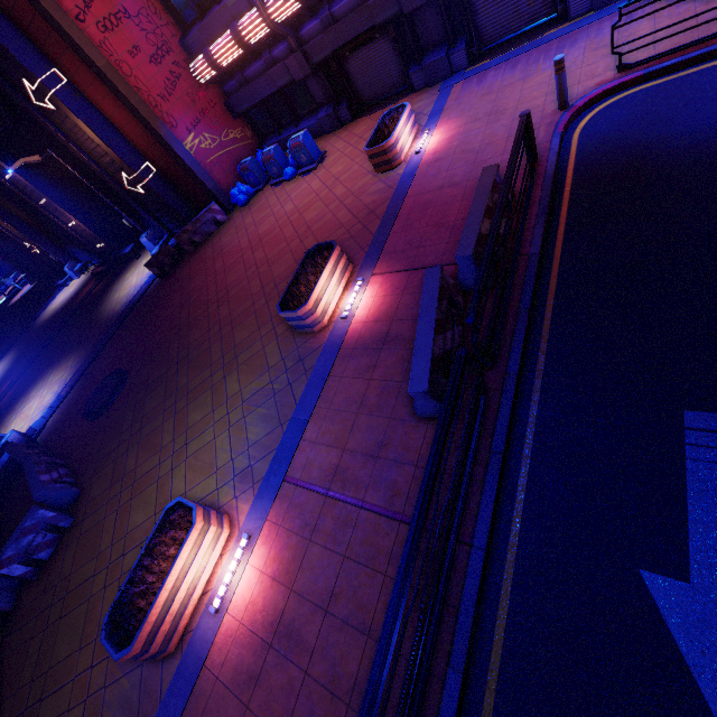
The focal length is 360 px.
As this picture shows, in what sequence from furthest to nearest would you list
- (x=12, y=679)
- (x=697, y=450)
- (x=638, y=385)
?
(x=12, y=679), (x=638, y=385), (x=697, y=450)

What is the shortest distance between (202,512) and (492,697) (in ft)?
15.8

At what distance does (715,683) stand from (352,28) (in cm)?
1737

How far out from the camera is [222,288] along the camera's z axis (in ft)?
41.5

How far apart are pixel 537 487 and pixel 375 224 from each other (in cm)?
762

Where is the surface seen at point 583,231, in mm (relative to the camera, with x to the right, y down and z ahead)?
(4043, -2289, 6453)

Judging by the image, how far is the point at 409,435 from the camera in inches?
227

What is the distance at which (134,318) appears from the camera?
15.6m

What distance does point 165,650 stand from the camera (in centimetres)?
559

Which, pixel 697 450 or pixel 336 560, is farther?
pixel 336 560

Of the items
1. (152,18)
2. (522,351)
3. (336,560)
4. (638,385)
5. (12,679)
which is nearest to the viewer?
(638,385)

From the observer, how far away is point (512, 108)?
31.2 feet

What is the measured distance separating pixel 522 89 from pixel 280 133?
1164cm

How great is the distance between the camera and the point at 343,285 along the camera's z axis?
8758mm

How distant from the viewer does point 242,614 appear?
553 centimetres

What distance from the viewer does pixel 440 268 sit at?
620cm

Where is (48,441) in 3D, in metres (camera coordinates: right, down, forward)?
(-11.23, 3.02, 12.99)

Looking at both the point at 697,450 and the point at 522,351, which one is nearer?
the point at 697,450

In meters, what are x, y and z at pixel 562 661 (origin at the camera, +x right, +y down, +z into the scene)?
(2.10, 3.11, 3.68)

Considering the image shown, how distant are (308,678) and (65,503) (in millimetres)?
8897

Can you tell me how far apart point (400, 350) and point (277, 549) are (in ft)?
13.2

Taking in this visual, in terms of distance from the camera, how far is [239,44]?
13555 millimetres
